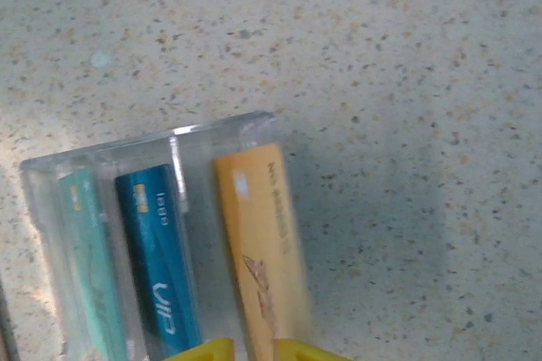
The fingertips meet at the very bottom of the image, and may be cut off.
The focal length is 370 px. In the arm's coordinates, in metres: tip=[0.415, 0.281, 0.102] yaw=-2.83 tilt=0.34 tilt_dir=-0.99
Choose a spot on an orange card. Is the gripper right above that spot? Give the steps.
Orange card: at (261, 243)
Spot straight below the gripper: (270, 267)
Offset right in the picture ≈ 0.000 m
Offset up in the picture ≈ 0.024 m
Picture right, in the arm's axes = (cos(yaw), sin(yaw)) = (cos(-2.83), sin(-2.83)) = (-0.952, -0.307)
Picture up, in the arm's axes = (-sin(yaw), cos(yaw)) = (0.307, -0.952)
Move = offset right × picture right + offset up × picture up = 0.000 × (-0.952, -0.307) + 0.024 × (0.307, -0.952) = (0.007, -0.023) m
Target = tip + move = (0.415, 0.281) + (0.007, -0.023) = (0.422, 0.258) m
Length of the move = √(0.007² + (-0.023)²) = 0.024 m
Lined up (within 0.02 m)? 0.024 ≥ 0.02, so no
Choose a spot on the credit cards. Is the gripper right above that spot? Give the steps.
Credit cards: at (159, 262)
Spot straight below the gripper: (270, 267)
Offset right in the picture ≈ -0.040 m
Offset up in the picture ≈ 0.013 m
Picture right, in the arm's axes = (cos(yaw), sin(yaw)) = (cos(-2.83), sin(-2.83)) = (-0.952, -0.307)
Picture up, in the arm's axes = (-sin(yaw), cos(yaw)) = (0.307, -0.952)
Move = offset right × picture right + offset up × picture up = -0.040 × (-0.952, -0.307) + 0.013 × (0.307, -0.952) = (0.042, 0.000) m
Target = tip + move = (0.415, 0.281) + (0.042, 0.000) = (0.457, 0.281) m
Length of the move = √(0.042² + 0.000²) = 0.042 m
Lined up (within 0.02 m)? 0.042 ≥ 0.02, so no
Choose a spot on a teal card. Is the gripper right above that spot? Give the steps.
Teal card: at (90, 262)
Spot straight below the gripper: (270, 267)
Offset right in the picture ≈ -0.075 m
Offset up in the picture ≈ 0.009 m
Picture right, in the arm's axes = (cos(yaw), sin(yaw)) = (cos(-2.83), sin(-2.83)) = (-0.952, -0.307)
Picture up, in the arm's axes = (-sin(yaw), cos(yaw)) = (0.307, -0.952)
Move = offset right × picture right + offset up × picture up = -0.075 × (-0.952, -0.307) + 0.009 × (0.307, -0.952) = (0.074, 0.014) m
Target = tip + move = (0.415, 0.281) + (0.074, 0.014) = (0.489, 0.295) m
Length of the move = √(0.074² + 0.014²) = 0.075 m
Lined up (within 0.02 m)? 0.075 ≥ 0.02, so no
